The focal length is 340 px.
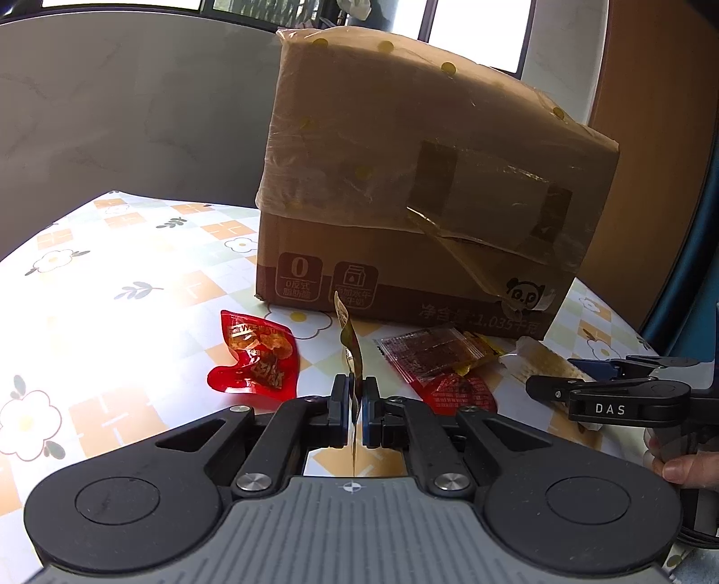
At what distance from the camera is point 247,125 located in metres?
1.225

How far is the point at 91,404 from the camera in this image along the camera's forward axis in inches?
5.95

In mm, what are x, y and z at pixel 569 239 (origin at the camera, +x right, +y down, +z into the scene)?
(194, -57, 252)

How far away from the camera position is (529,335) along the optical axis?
30.8cm

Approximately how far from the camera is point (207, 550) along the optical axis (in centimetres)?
3.9

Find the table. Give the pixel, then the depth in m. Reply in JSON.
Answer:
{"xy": [111, 279], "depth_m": 0.260}

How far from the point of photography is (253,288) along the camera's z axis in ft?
0.985

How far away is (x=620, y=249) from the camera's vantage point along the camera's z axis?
55.8 cm

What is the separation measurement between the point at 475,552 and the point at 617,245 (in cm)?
78.5

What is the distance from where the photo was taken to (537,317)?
29.7 cm

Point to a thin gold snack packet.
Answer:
[349,349]

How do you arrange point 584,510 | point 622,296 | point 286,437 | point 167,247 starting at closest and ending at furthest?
point 584,510 → point 286,437 → point 167,247 → point 622,296

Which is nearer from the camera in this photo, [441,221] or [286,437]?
[286,437]

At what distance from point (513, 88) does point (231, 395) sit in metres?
0.283

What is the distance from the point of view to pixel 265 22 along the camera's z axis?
1.084 metres

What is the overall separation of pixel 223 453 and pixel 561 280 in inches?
12.33

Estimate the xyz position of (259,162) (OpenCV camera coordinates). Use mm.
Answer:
(-431, -637, 1389)

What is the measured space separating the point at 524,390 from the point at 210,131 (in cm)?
132.2

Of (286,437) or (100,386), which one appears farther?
(100,386)
